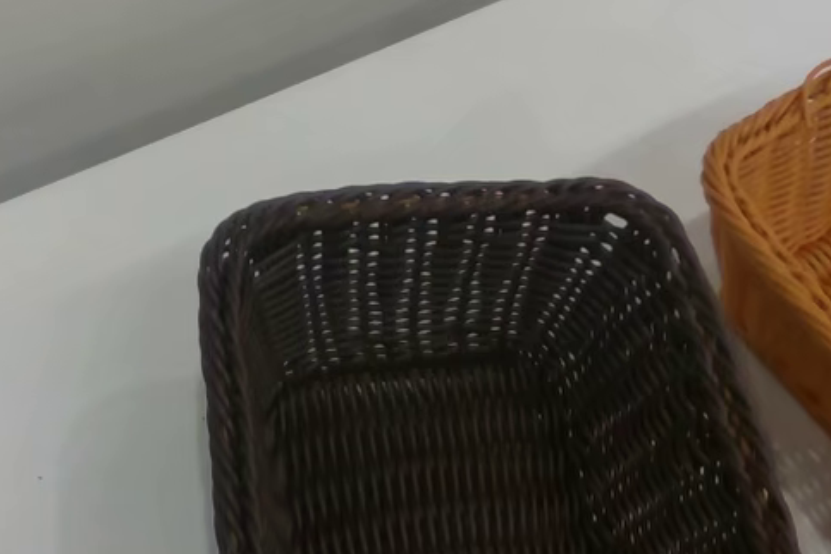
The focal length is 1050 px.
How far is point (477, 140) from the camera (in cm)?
61.0
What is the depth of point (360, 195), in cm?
44.0
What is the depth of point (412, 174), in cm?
59.8
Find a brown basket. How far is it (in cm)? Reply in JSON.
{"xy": [470, 381], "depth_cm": 51.3}
